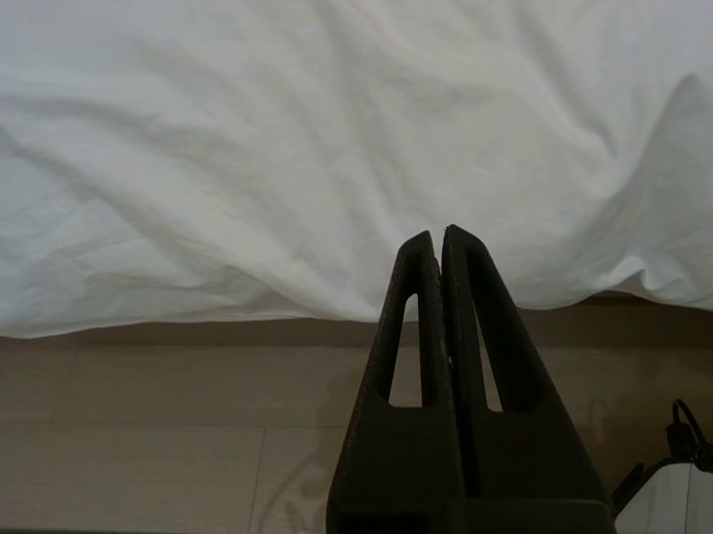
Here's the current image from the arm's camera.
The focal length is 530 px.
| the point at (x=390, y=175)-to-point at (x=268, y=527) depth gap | 37.4 cm |
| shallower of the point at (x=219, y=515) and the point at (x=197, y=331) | the point at (x=219, y=515) |
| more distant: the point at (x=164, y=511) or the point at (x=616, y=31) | the point at (x=164, y=511) |
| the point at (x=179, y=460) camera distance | 77.8 cm |
